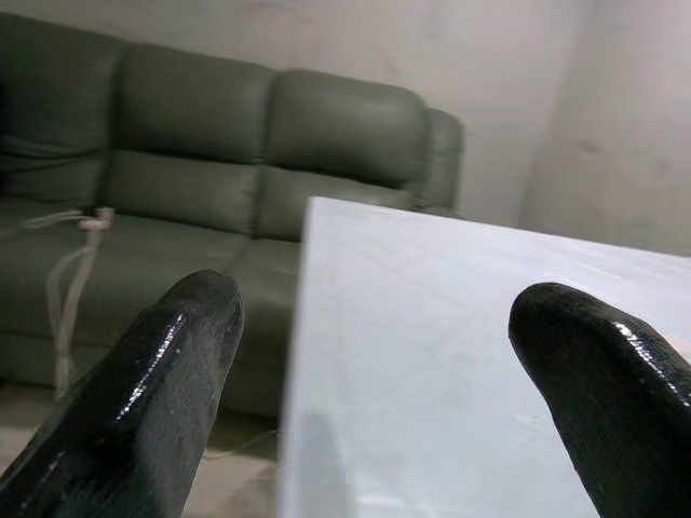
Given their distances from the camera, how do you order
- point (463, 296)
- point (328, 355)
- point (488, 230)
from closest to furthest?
point (328, 355) < point (463, 296) < point (488, 230)

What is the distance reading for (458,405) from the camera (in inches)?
11.31

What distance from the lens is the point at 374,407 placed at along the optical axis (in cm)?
27.0

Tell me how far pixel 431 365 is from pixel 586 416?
25.7 cm

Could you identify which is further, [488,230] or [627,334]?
[488,230]

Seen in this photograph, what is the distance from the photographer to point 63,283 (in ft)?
2.944

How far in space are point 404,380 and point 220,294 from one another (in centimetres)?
23.7

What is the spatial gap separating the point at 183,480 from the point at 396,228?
0.644m

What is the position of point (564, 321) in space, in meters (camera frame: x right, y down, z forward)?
(0.040, 0.012, 0.083)

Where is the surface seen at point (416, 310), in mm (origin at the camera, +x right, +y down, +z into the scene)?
(59, 49, 413)

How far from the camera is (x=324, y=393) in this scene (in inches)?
10.77

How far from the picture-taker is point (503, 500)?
21.9 centimetres

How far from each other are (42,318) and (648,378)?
3.617 feet

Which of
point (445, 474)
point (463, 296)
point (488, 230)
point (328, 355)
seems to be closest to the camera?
point (445, 474)

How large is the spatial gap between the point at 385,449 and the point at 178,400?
195 millimetres

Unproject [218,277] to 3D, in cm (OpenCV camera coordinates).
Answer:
(-2.9, 0.4, 9.6)

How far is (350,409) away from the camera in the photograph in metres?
0.263

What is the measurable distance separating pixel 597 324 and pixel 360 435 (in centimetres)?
19.4

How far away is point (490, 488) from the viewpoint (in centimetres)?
22.6

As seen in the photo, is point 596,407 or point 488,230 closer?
point 596,407

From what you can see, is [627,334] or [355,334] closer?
[627,334]

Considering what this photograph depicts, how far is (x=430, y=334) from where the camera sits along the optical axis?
373 mm

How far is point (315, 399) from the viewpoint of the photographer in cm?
26.7
